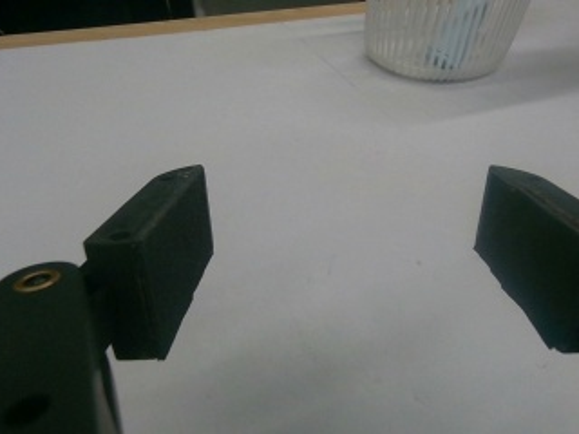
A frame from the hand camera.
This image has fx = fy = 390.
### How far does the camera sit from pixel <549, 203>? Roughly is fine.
Roughly 84mm.

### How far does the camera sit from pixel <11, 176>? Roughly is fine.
Roughly 226mm.

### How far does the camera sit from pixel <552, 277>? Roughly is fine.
Roughly 80mm.

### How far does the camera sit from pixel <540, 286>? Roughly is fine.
Roughly 84mm.

